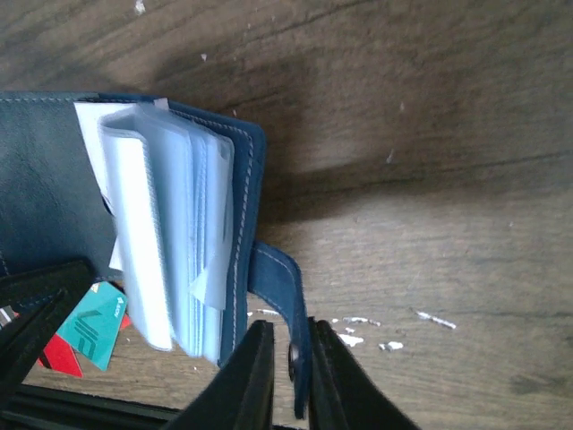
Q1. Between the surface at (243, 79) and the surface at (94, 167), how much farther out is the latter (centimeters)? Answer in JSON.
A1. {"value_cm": 2.3}

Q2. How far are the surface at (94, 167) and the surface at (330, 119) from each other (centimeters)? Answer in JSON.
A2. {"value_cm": 11.0}

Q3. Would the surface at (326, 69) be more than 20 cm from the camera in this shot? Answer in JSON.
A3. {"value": false}

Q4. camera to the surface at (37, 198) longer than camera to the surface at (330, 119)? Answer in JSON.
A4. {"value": true}

